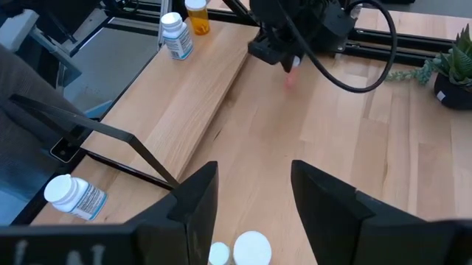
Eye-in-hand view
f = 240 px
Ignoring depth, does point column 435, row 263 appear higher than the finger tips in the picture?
No.
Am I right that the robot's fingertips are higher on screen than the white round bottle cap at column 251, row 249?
Yes.
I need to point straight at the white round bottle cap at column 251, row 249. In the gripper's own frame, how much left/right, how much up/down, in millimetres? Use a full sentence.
It's 9 millimetres right and 176 millimetres down in the gripper's frame.
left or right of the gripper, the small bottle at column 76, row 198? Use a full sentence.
Relative to the gripper, the small bottle at column 76, row 198 is on the left.
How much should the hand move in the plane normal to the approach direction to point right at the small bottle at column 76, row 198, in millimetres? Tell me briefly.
It's 245 millimetres left and 160 millimetres down.
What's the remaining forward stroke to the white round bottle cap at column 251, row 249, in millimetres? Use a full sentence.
Along where the gripper points, the separation between its tips and the white round bottle cap at column 251, row 249 is 118 millimetres.
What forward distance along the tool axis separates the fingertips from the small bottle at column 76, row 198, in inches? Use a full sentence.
The along-axis distance from the fingertips to the small bottle at column 76, row 198 works out to 7.7 inches.
